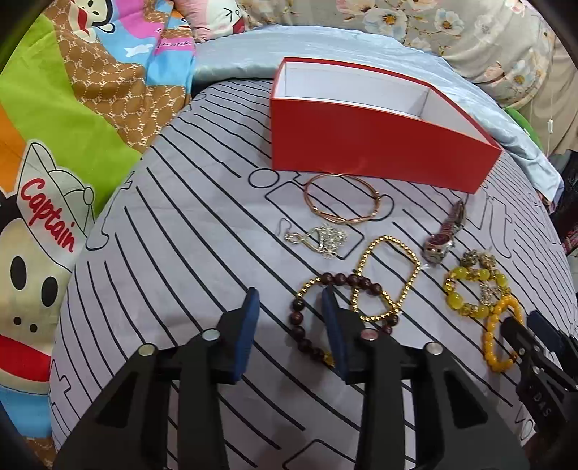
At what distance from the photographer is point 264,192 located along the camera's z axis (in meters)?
0.170

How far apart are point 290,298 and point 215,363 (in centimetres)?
6.8

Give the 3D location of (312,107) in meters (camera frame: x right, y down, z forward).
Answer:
(0.016, -0.087, 0.134)

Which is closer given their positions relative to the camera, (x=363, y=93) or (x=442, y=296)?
(x=442, y=296)

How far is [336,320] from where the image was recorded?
0.286 ft

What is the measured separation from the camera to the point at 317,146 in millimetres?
163

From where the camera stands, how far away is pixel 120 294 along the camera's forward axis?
4.61 inches

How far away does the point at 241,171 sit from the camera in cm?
18.2

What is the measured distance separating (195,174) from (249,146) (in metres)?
0.060

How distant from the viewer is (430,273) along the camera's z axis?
0.137 metres

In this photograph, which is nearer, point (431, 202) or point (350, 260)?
point (350, 260)

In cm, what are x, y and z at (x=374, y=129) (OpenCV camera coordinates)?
(6.3, -7.9, 14.4)

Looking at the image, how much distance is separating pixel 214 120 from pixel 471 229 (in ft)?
1.009

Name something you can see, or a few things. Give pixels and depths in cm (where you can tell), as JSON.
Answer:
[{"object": "dark brown bead bracelet", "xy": [307, 314]}, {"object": "open red box", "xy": [372, 159], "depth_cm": 16.9}, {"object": "striped bed sheet", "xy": [173, 253], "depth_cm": 13.7}]

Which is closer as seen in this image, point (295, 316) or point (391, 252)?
point (295, 316)

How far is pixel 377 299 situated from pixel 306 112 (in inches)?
5.23

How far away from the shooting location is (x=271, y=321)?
119 millimetres

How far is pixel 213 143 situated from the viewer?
0.671 ft
